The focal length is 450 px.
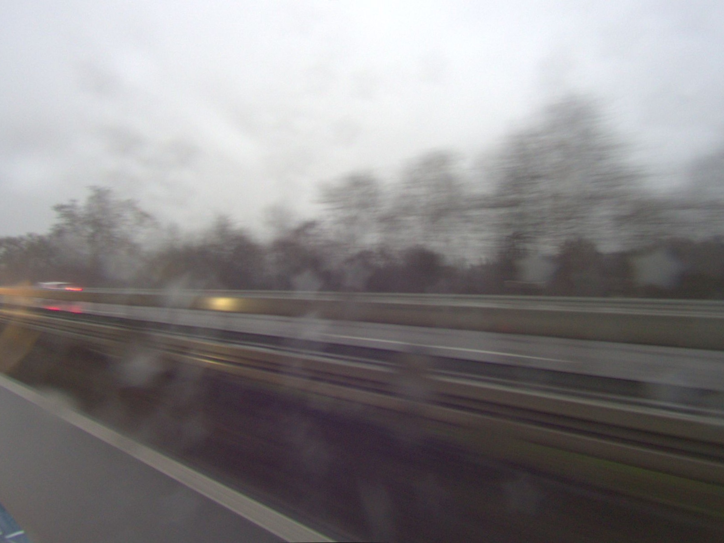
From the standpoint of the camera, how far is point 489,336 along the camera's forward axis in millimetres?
3421

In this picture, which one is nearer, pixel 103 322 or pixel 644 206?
pixel 103 322

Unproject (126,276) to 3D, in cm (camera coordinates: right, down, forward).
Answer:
(-2474, 52, 4614)

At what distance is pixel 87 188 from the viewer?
157 ft

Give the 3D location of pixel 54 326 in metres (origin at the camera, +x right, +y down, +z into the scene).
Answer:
(-5.83, 1.01, 8.23)

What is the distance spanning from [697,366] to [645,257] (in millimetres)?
17980

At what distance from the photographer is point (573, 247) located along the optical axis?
24.0 meters

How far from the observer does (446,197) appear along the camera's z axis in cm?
2258

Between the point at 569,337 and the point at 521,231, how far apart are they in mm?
18630

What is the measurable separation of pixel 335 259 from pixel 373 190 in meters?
4.46

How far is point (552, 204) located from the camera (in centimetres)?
2043

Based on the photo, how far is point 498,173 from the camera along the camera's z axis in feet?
74.2

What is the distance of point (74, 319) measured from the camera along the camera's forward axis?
8542mm

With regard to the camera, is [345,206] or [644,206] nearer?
[644,206]

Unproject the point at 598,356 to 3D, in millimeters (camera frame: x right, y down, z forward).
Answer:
(1440, 505, 2842)

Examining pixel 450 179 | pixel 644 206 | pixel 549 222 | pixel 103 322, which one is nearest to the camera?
pixel 103 322

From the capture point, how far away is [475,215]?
2150cm

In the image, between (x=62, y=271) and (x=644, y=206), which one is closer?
(x=644, y=206)

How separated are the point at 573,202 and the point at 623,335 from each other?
21177 millimetres

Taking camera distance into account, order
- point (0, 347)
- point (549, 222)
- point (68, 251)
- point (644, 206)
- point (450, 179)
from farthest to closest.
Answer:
point (68, 251), point (450, 179), point (549, 222), point (644, 206), point (0, 347)

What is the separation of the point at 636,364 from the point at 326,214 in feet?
78.3

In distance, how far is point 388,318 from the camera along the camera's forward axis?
12.4 feet

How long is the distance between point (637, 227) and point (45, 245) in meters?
61.7
